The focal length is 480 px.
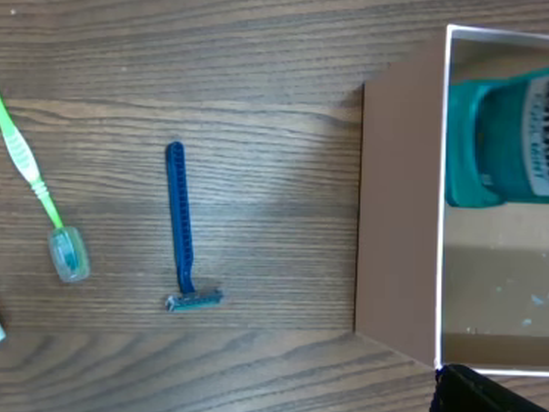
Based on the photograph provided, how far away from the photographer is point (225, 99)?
13.57 inches

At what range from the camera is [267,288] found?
1.126 feet

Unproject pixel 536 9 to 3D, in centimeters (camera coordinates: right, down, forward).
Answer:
(20.6, -15.6, 41.5)

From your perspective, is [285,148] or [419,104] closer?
[419,104]

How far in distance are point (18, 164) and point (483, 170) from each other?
0.28 metres

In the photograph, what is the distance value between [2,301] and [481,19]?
1.358 ft

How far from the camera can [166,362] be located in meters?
0.32

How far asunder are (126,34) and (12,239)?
0.537 feet

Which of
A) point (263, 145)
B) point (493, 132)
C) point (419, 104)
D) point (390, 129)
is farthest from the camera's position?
point (263, 145)

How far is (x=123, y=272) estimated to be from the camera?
1.043 ft

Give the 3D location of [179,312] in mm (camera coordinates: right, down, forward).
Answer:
(-66, 74, 326)

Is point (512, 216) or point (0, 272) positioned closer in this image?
point (0, 272)

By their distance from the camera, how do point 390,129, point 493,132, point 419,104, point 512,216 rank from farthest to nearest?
point 512,216 > point 390,129 > point 419,104 > point 493,132

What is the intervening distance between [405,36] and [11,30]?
0.950 feet

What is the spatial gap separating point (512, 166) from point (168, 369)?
240mm

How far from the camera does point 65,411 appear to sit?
0.30m

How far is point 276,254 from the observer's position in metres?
0.35

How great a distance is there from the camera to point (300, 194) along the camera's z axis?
35.4 centimetres

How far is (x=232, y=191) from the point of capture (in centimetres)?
34.1

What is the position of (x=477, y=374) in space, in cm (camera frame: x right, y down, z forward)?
(3.5, 3.0, 9.0)

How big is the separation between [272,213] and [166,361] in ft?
0.42

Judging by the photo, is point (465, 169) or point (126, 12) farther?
point (126, 12)

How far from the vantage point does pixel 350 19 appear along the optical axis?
1.225ft
